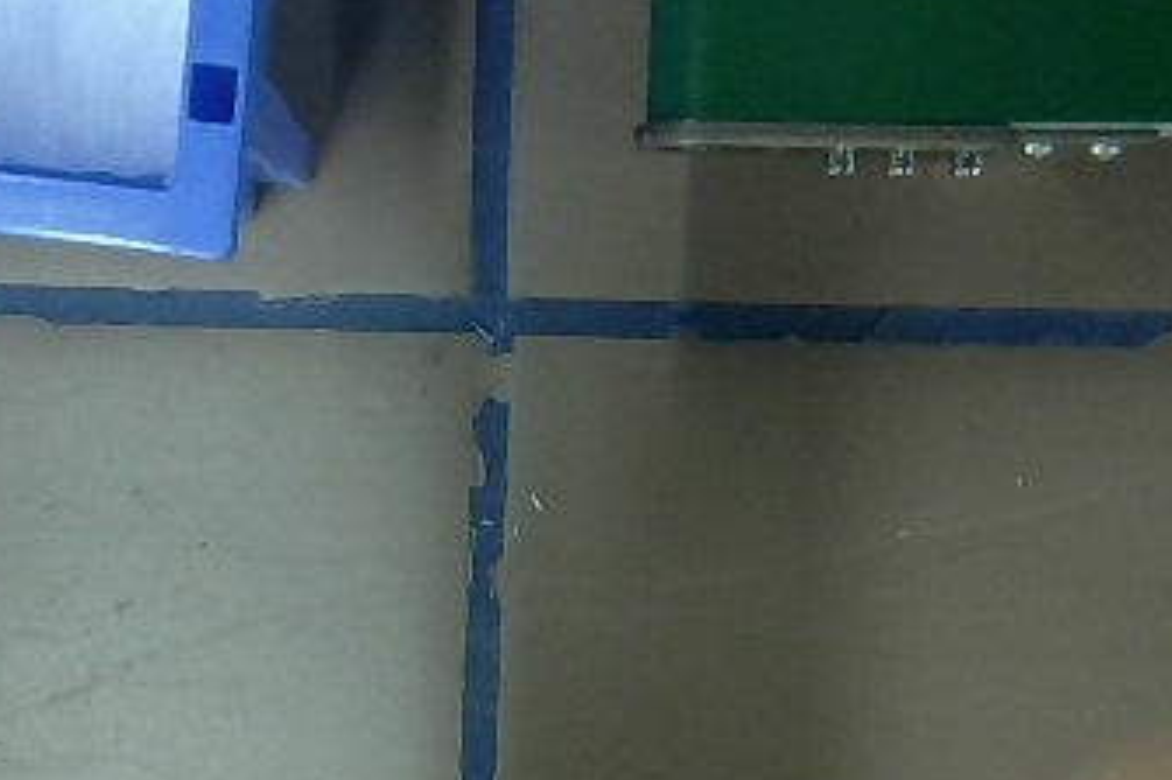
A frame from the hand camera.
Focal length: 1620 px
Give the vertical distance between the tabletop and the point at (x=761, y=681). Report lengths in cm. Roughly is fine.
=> 0 centimeters
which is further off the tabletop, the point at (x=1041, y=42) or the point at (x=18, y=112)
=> the point at (x=1041, y=42)
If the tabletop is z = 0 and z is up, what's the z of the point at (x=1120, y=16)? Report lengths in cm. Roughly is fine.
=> 7 centimeters
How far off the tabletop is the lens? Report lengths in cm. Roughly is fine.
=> 45 centimeters
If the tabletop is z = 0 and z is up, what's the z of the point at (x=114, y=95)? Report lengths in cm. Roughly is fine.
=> 3 centimeters
